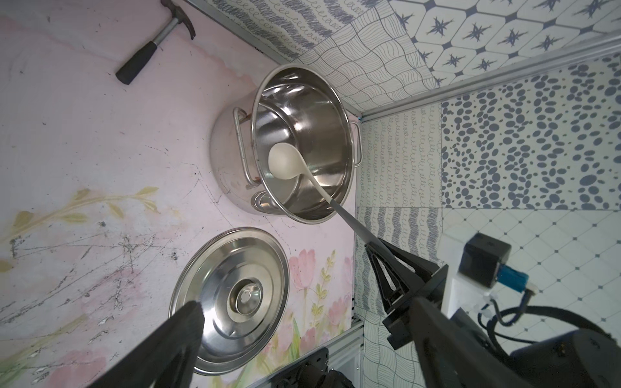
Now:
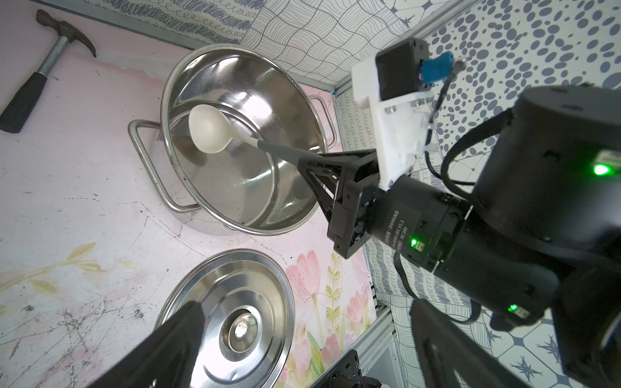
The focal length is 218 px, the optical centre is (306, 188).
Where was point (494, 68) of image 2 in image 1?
[500, 141]
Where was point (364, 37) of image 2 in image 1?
[400, 82]
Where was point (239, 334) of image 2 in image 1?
[243, 299]
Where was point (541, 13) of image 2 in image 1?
[546, 110]
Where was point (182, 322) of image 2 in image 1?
on the gripper
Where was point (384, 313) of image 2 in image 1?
[357, 326]
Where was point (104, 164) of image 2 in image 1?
[178, 127]
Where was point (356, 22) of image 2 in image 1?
[398, 69]
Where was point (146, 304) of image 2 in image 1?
[181, 250]
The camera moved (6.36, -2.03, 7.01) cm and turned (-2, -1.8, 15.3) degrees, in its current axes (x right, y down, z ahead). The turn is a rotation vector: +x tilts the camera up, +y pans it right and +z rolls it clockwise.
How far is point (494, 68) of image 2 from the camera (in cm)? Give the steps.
Match in image 1: (500, 141)
Lens distortion: small, but non-square pixels can throw off triangulation
Depth ≈ 49.6 cm
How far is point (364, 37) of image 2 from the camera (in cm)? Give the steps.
Match in image 1: (400, 82)
Lens distortion: small, but non-square pixels can throw off triangulation
Depth ≈ 58.2 cm
